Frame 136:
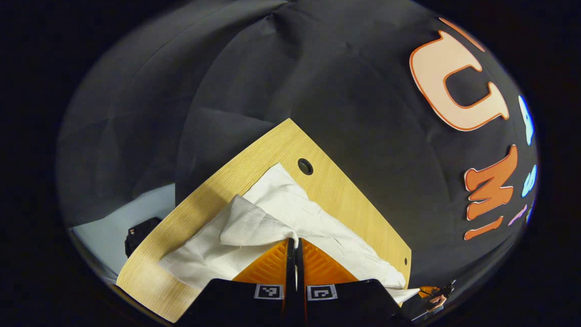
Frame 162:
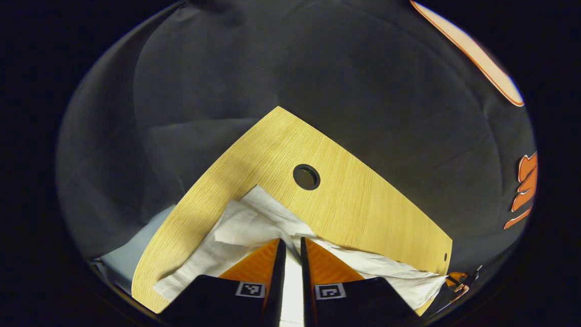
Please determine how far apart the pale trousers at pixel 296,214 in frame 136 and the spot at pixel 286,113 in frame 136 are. 37.4 centimetres
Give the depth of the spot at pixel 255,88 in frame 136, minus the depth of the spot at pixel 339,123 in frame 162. 5.8 centimetres
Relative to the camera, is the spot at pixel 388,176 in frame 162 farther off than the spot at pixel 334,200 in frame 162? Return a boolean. True
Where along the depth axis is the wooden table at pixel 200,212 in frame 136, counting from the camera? 22.0 centimetres
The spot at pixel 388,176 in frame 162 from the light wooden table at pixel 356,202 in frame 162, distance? 16.9 centimetres
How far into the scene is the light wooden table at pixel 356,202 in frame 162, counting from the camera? 32.1 centimetres
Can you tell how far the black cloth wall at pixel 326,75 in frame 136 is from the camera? 37.5 centimetres
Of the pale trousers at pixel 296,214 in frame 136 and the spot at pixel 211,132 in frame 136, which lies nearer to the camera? The pale trousers at pixel 296,214 in frame 136
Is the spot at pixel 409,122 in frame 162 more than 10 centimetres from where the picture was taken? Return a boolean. True
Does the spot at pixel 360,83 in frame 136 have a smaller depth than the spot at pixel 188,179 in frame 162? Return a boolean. True
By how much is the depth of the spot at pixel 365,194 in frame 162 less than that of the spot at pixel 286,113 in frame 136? 17.9 centimetres
